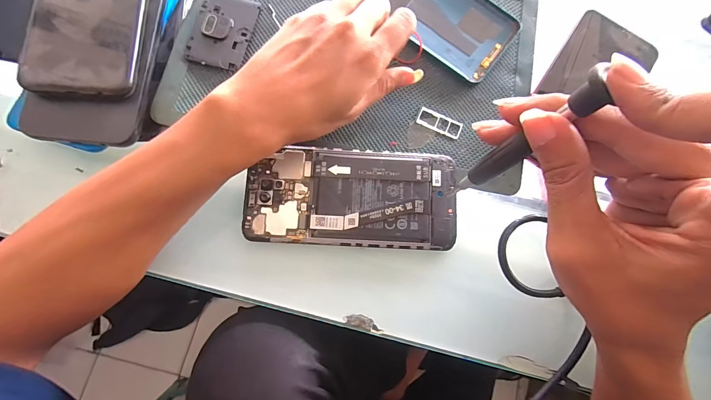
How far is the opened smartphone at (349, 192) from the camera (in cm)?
25.2
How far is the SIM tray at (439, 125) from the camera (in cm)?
27.0
